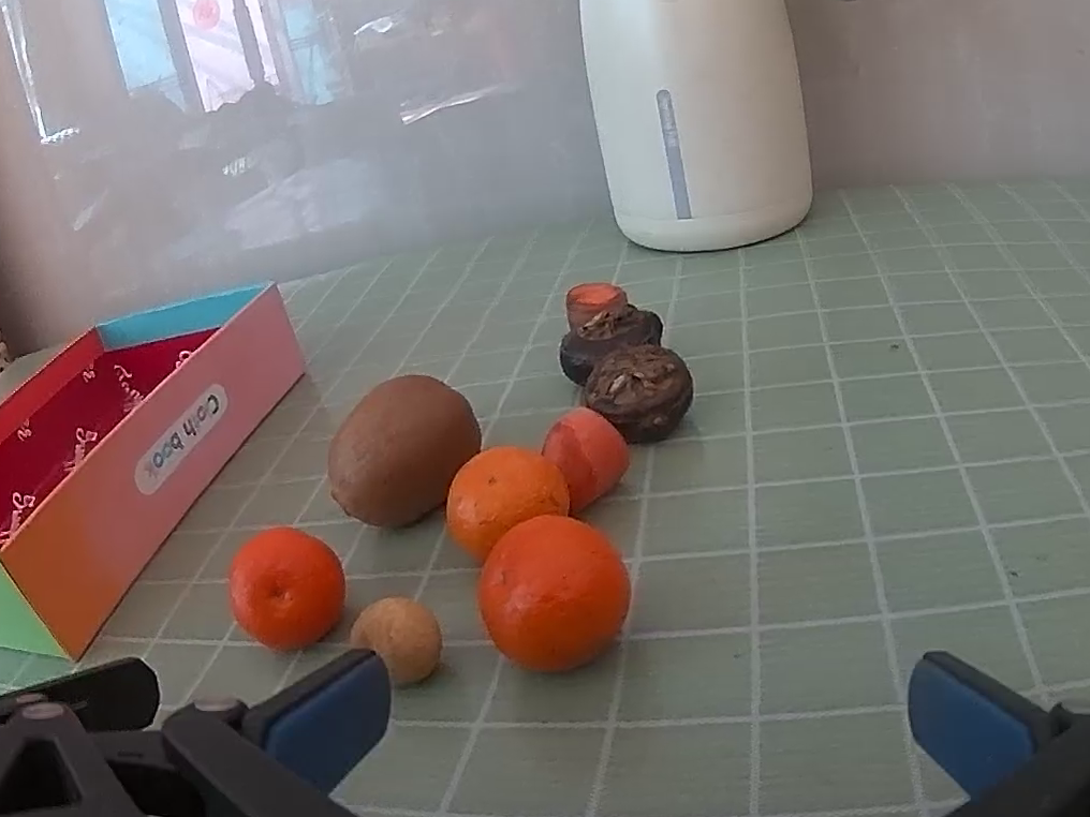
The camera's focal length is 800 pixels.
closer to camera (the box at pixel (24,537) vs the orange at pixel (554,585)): the orange
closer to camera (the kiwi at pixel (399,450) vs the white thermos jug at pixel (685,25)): the kiwi
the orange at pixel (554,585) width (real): 40 mm
